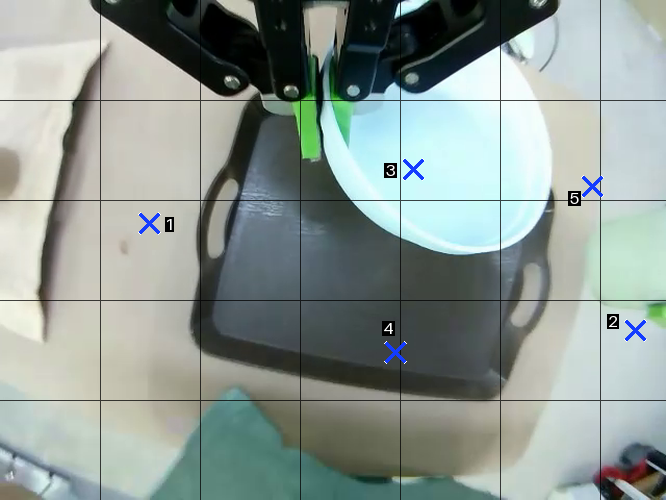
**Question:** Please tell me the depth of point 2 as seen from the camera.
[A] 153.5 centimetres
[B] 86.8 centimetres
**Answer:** A

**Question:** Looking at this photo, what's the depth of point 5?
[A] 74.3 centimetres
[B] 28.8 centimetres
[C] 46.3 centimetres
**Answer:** C

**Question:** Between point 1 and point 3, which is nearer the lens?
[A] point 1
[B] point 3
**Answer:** B

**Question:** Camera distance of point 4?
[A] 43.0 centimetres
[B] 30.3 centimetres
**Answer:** A

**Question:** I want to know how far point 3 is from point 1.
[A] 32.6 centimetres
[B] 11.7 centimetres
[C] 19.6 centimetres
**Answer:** A

